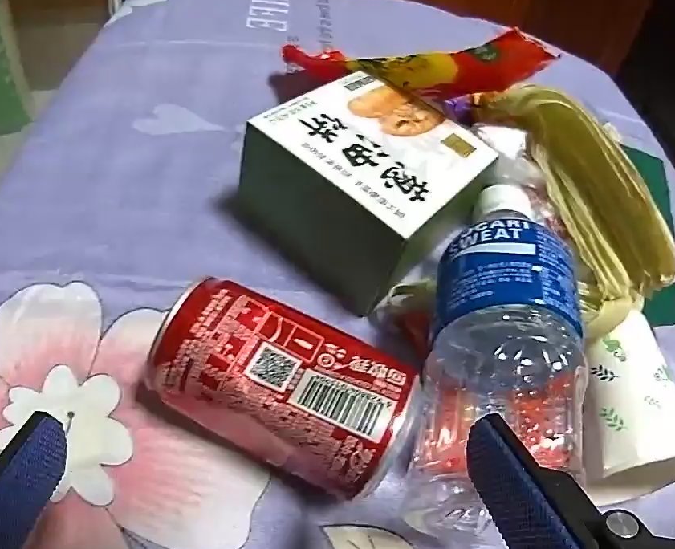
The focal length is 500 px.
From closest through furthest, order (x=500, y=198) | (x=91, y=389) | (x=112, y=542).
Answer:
(x=112, y=542) < (x=91, y=389) < (x=500, y=198)

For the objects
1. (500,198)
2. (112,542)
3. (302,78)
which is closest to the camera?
(112,542)

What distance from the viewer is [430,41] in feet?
1.482

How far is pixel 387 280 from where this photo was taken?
0.751 feet

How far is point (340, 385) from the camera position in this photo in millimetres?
169

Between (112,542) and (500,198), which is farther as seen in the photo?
(500,198)

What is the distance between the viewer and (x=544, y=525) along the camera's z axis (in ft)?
0.256

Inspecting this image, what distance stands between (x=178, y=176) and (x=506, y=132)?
19.3 cm

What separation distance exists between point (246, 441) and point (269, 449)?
0.033 feet

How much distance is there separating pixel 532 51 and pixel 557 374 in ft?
0.602

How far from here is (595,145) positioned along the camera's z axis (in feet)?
0.790

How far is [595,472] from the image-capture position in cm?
17.5

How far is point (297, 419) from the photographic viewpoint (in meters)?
0.163

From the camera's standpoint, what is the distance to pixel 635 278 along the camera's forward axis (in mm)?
233

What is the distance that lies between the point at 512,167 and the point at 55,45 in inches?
54.99

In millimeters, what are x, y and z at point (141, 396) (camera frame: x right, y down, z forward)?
(-84, 53, 198)

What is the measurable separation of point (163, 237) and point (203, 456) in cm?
11.9

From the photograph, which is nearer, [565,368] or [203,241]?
[565,368]

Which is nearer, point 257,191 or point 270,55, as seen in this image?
point 257,191

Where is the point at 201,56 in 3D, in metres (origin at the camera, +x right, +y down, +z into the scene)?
(-0.106, -0.178, 0.361)

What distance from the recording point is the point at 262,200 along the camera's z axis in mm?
256

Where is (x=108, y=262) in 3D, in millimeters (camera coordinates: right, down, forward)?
(-117, -6, 234)

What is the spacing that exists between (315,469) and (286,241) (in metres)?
0.129
